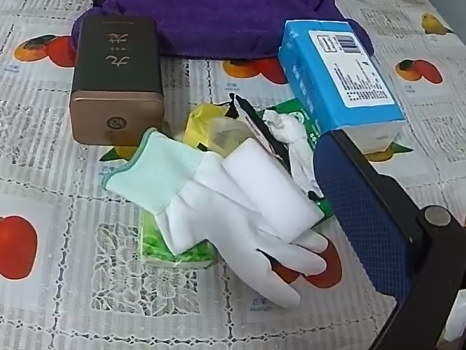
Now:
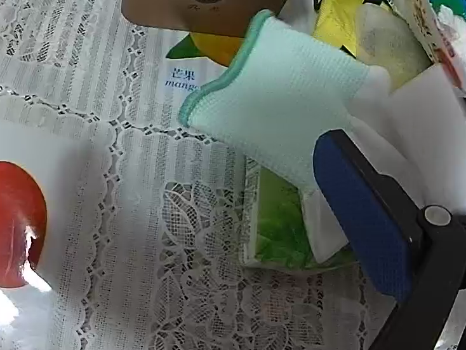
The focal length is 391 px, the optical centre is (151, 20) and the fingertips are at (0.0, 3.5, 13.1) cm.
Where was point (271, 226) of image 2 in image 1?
[150, 238]
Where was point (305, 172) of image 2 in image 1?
[162, 209]
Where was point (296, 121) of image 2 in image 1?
[159, 185]
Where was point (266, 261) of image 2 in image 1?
[149, 257]
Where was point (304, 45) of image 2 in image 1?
[169, 146]
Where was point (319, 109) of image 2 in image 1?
[173, 179]
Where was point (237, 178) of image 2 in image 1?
[139, 220]
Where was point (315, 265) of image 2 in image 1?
[178, 260]
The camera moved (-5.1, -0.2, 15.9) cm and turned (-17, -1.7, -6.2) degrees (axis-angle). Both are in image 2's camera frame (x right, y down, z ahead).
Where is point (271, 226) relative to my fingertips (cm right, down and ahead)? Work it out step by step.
Same point in image 1: (150, 238)
Lens distortion: too large to triangulate
Depth by eye ≈ 12.9 cm
Right of the camera ≈ 4.5 cm
Down from the camera ≈ 7.8 cm
Offset = (right, down, depth) − fingertips = (4.5, 7.8, 12.9) − (0.0, 3.5, 13.1) = (4.5, 4.3, -0.2) cm
Between the fingers? no
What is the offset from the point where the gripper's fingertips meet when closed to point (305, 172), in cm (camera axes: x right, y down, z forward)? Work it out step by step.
Same point in image 1: (162, 209)
Lens distortion: too large to triangulate
Depth by eye ≈ 12.9 cm
Right of the camera ≈ 5.7 cm
Down from the camera ≈ 5.6 cm
Offset = (right, down, depth) − fingertips = (5.7, 5.6, 12.9) − (0.0, 3.5, 13.1) = (5.7, 2.1, -0.2) cm
Between the fingers? no
